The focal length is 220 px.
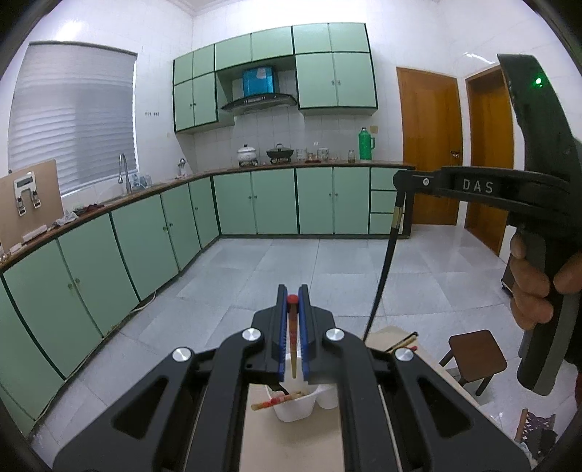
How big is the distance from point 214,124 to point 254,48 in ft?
3.38

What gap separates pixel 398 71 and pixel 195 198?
2748mm

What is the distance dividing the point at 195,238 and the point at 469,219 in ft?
10.72

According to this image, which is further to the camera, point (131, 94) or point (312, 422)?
point (131, 94)

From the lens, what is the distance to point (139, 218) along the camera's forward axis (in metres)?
1.30

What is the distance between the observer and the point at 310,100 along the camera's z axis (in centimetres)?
189.4

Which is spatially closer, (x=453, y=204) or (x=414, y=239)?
(x=414, y=239)

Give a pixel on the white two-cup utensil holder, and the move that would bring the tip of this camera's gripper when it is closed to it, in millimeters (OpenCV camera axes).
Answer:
(302,405), offset (14, 202, 121)

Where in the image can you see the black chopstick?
[386, 261]

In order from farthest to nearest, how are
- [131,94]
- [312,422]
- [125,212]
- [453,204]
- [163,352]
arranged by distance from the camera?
[453,204], [131,94], [125,212], [163,352], [312,422]

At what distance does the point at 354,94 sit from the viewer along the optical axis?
1787 millimetres

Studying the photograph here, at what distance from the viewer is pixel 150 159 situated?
1.94m

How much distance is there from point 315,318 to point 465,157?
3.16 m

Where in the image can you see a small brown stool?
(477, 352)

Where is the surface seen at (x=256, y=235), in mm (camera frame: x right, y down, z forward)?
(-407, -31, 2492)

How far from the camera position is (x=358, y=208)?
213.5 cm

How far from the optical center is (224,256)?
2.10 m

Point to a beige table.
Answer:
[298, 447]

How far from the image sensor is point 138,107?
160.4cm

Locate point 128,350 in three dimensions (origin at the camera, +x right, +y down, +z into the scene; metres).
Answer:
(-0.969, 0.664, 0.932)

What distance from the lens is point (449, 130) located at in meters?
2.04
